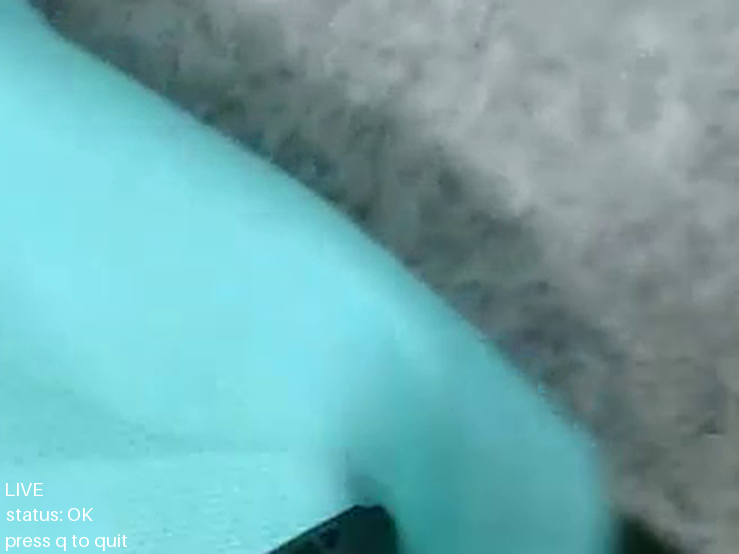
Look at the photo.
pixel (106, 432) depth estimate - 5.2 inches.
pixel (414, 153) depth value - 5.0 inches.
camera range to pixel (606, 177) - 4.9 inches.
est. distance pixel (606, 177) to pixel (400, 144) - 1.0 inches.
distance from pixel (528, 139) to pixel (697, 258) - 1.0 inches.
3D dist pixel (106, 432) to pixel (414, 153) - 2.1 inches.
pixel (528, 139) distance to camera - 4.9 inches.
